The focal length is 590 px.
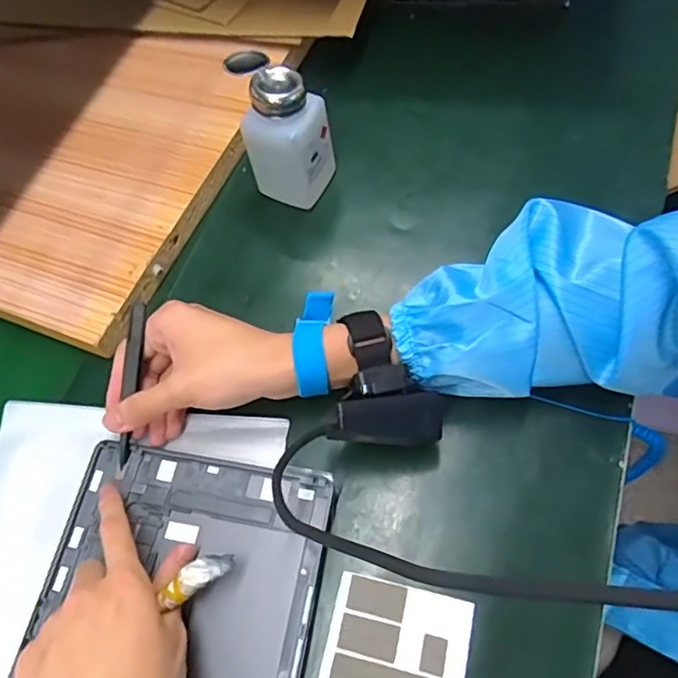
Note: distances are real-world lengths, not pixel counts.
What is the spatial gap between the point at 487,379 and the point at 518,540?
0.10 metres

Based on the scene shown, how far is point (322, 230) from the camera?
0.48 metres

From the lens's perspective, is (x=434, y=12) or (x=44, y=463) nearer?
(x=44, y=463)

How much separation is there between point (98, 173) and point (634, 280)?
43.2 centimetres

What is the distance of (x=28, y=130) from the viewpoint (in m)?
0.55

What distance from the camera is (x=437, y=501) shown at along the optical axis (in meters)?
0.38

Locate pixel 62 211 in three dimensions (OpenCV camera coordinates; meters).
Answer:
(-0.234, -0.108, 0.495)

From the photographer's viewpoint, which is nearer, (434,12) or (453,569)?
(453,569)

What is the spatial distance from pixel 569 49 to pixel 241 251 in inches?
14.57

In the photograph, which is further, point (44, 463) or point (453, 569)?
point (44, 463)

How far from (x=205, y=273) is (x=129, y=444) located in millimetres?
148

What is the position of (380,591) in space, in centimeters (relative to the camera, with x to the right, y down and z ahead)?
(2.6, 15.4, 35.8)

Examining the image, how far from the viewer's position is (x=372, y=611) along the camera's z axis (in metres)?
0.35

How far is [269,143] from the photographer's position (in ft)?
1.46

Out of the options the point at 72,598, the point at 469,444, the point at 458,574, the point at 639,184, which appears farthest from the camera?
the point at 639,184

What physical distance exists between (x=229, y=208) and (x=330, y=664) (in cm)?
35.5

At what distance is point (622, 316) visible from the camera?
1.145 feet

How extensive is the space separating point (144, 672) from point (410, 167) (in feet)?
1.33

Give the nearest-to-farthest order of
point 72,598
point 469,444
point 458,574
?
point 72,598 → point 458,574 → point 469,444

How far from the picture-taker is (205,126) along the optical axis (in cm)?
51.8

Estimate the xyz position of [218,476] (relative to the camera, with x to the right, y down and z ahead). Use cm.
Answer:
(-8.0, 9.1, 38.8)

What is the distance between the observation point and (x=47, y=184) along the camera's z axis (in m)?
0.51

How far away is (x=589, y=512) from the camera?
36.8cm
